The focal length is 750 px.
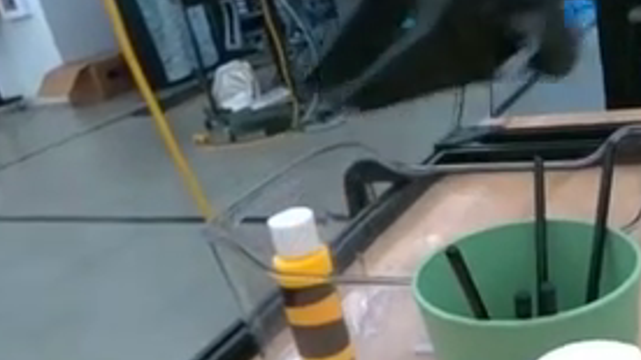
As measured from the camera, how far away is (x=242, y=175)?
13.017 ft

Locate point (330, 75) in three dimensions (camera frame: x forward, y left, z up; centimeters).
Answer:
(42.6, -0.7, 5.6)

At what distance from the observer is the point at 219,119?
4.816 metres

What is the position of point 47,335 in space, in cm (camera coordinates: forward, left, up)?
(273.4, 94.7, -55.2)

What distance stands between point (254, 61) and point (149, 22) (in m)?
0.941

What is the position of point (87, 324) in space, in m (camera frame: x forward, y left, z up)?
(2.735, 0.813, -0.513)

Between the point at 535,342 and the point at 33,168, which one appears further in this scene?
the point at 33,168

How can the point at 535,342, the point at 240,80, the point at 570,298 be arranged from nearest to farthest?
1. the point at 535,342
2. the point at 570,298
3. the point at 240,80

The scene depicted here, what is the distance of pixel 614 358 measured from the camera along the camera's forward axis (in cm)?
13.9

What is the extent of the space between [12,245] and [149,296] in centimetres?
128.7

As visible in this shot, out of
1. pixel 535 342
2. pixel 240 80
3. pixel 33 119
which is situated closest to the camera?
pixel 535 342

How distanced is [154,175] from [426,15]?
13.641 ft

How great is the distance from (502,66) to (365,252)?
27.6cm

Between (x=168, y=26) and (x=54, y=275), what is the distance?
2652 millimetres

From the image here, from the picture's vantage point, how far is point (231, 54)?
5237 mm

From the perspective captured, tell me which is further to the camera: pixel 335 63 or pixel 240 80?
pixel 240 80

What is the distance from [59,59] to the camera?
632.5cm

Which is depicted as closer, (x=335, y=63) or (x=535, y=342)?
(x=535, y=342)

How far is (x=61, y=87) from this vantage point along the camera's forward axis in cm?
636.6

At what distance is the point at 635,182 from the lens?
62.5 cm

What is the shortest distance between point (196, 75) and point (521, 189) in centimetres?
507.7

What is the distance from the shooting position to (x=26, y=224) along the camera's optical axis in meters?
4.094

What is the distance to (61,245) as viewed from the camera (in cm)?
363.2
